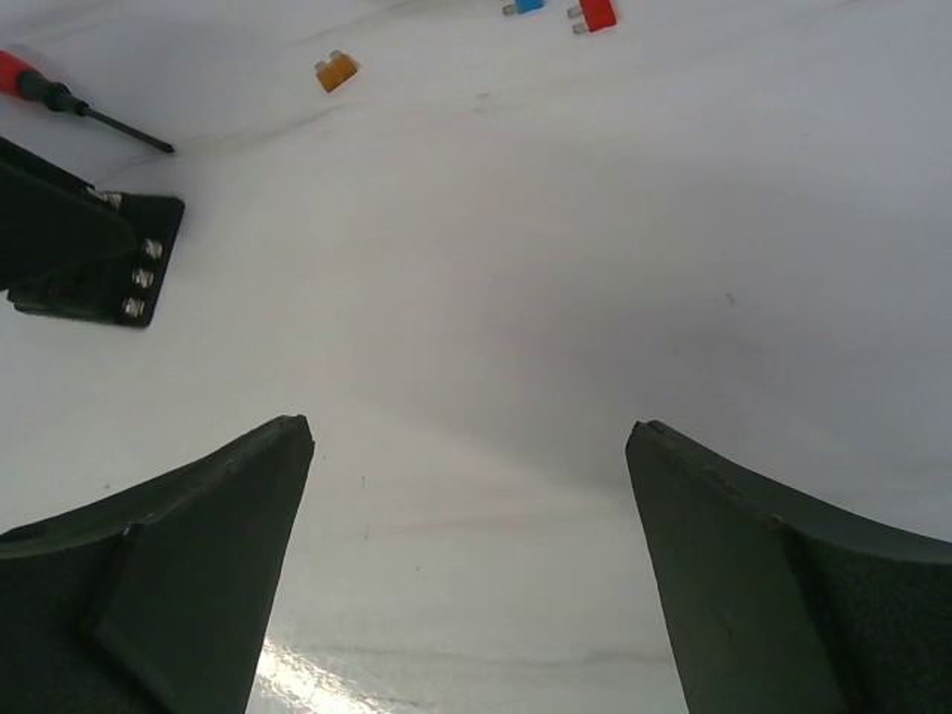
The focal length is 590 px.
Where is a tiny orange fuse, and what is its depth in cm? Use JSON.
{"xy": [338, 67], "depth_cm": 29.0}
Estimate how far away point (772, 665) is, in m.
0.080
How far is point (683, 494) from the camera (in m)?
0.113
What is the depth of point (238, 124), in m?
0.300
